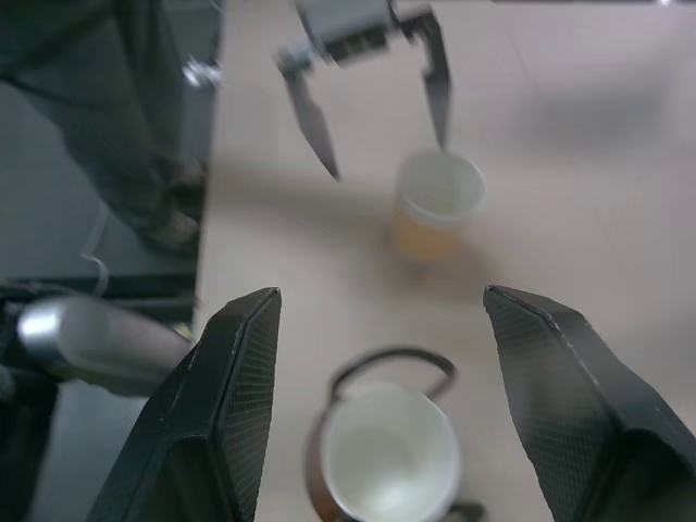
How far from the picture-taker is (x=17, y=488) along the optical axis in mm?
359

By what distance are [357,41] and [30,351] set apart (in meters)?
0.38

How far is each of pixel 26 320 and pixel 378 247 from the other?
32.9 centimetres

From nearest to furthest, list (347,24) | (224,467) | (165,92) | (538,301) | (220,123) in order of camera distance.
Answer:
(224,467)
(538,301)
(347,24)
(220,123)
(165,92)

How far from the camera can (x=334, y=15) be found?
240mm

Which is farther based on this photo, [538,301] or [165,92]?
[165,92]

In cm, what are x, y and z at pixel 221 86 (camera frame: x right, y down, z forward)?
(-13.7, -20.0, 48.5)

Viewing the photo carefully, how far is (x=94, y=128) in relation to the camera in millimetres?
828

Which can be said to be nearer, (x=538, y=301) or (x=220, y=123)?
(x=538, y=301)

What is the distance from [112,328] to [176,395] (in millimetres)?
424

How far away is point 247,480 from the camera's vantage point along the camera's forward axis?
2.76 inches

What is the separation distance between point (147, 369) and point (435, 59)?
0.41 meters

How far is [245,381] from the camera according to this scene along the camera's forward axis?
71mm

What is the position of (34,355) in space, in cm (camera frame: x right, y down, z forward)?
(-27.6, 8.2, 38.3)

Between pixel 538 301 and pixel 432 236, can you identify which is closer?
pixel 538 301

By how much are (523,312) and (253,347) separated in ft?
0.17

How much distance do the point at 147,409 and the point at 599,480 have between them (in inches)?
2.65

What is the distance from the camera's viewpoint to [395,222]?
1.207ft

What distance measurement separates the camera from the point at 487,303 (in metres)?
0.10

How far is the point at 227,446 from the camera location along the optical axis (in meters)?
0.06

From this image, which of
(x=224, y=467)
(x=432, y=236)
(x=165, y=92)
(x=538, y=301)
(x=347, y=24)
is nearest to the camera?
(x=224, y=467)

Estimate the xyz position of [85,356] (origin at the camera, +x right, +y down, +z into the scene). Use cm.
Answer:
(-23.8, 8.6, 39.6)

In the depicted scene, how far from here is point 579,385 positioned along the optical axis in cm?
6.6
